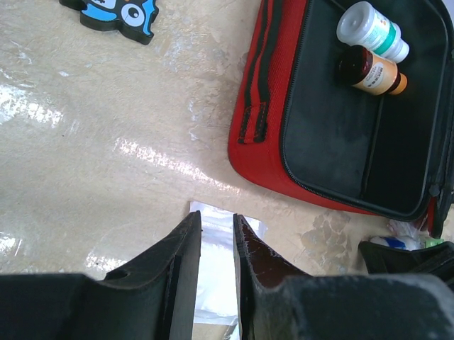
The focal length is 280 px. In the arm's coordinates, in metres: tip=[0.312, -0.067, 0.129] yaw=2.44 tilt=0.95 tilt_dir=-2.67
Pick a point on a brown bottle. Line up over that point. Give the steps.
Brown bottle: pixel (362, 70)
Spot straight below the gripper: (159, 199)
Error right in the image ≈ 0.212 m
Error up in the image ≈ 0.140 m
Image right, in the arm's axes = (cos(yaw), sin(yaw)) = (cos(2.44), sin(2.44)) = (-0.764, 0.645)
Image up, in the arm's axes = (-sin(yaw), cos(yaw)) = (-0.645, -0.764)
Move = error right × image right + error up × image up = 0.212 × (-0.764, 0.645) + 0.140 × (-0.645, -0.764) = (-0.252, 0.030) m
New position = tip + move = (0.312, -0.067) + (-0.252, 0.030) = (0.060, -0.037) m
Distance to move = √((-0.252)² + 0.030²) = 0.254 m
Lined up already (within 0.02 m)? 0.254 ≥ 0.02, so no
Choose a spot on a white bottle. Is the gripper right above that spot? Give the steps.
White bottle: pixel (363, 26)
Spot straight below the gripper: (159, 199)
Error right in the image ≈ 0.214 m
Error up in the image ≈ 0.190 m
Image right, in the arm's axes = (cos(yaw), sin(yaw)) = (cos(2.44), sin(2.44)) = (-0.764, 0.645)
Image up, in the arm's axes = (-sin(yaw), cos(yaw)) = (-0.645, -0.764)
Move = error right × image right + error up × image up = 0.214 × (-0.764, 0.645) + 0.190 × (-0.645, -0.764) = (-0.286, -0.007) m
New position = tip + move = (0.312, -0.067) + (-0.286, -0.007) = (0.026, -0.074) m
Distance to move = √((-0.286)² + (-0.007)²) = 0.286 m
Lined up (within 0.02 m)? 0.286 ≥ 0.02, so no
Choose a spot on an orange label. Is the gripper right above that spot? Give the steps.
Orange label: pixel (380, 78)
Spot straight below the gripper: (159, 199)
Error right in the image ≈ 0.243 m
Error up in the image ≈ 0.136 m
Image right, in the arm's axes = (cos(yaw), sin(yaw)) = (cos(2.44), sin(2.44)) = (-0.764, 0.645)
Image up, in the arm's axes = (-sin(yaw), cos(yaw)) = (-0.645, -0.764)
Move = error right × image right + error up × image up = 0.243 × (-0.764, 0.645) + 0.136 × (-0.645, -0.764) = (-0.273, 0.053) m
New position = tip + move = (0.312, -0.067) + (-0.273, 0.053) = (0.039, -0.014) m
Distance to move = √((-0.273)² + 0.053²) = 0.278 m
Lined up (within 0.02 m)? 0.278 ≥ 0.02, so no
